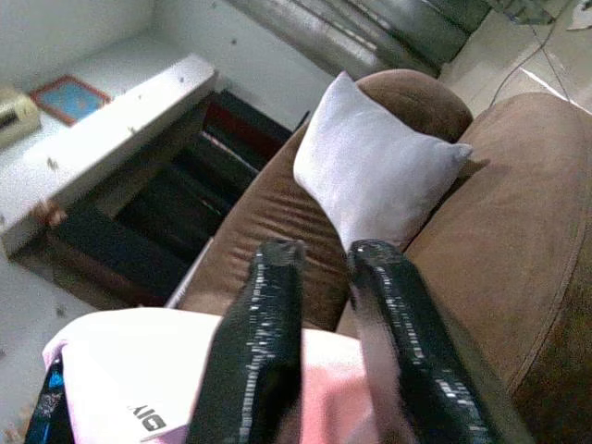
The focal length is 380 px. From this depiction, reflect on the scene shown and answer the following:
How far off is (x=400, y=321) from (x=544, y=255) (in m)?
0.435

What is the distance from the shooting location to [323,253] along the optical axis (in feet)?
2.939

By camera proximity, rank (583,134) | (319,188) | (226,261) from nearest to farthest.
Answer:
1. (583,134)
2. (319,188)
3. (226,261)

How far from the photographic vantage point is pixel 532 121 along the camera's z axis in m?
0.572

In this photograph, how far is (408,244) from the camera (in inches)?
25.29

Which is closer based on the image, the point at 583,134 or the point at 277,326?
the point at 277,326

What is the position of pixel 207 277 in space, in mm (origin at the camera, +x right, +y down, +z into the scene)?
(-212, 144, 916)

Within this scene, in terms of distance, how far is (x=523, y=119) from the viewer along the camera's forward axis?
0.595 meters

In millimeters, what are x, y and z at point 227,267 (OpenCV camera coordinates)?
(-165, 121, 915)

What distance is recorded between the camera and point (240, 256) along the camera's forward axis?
36.43 inches

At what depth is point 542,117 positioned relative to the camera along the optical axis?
0.572 meters

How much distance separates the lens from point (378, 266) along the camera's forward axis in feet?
0.263

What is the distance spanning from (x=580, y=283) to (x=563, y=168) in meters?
0.155

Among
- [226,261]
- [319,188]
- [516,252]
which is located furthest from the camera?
[226,261]

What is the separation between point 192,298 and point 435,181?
1.964ft

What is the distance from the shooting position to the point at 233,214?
40.96 inches

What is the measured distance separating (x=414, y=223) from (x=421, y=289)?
0.577 metres

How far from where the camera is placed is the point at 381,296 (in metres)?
0.071

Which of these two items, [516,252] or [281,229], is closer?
[516,252]

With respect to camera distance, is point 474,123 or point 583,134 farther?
point 474,123

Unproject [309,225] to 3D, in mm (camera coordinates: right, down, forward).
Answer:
(37, 17, 926)

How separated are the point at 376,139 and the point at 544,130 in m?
0.262

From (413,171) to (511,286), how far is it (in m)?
0.246
